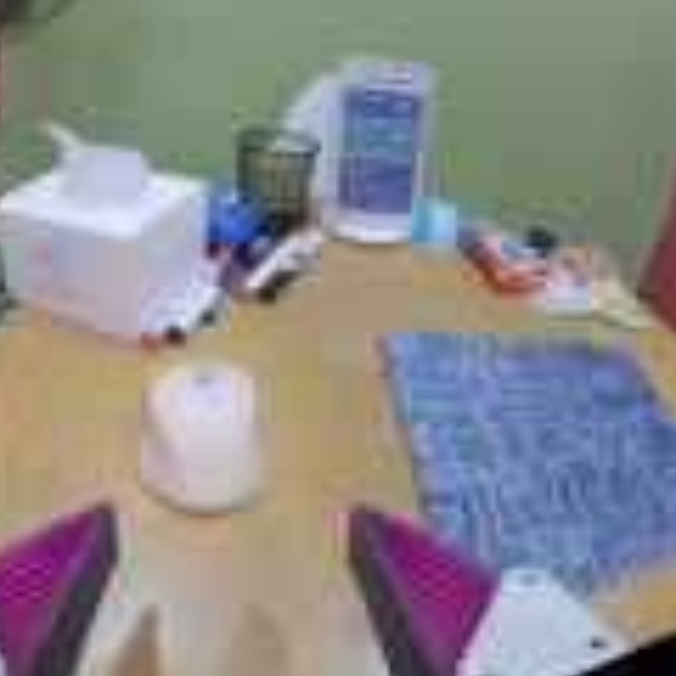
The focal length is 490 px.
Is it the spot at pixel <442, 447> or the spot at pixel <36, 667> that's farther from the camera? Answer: spot at pixel <442, 447>
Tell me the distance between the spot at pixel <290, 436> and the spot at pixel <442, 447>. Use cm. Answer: 10
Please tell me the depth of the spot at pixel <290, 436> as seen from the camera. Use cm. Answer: 31
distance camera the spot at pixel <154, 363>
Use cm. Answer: 34
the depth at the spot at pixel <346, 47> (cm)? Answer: 109
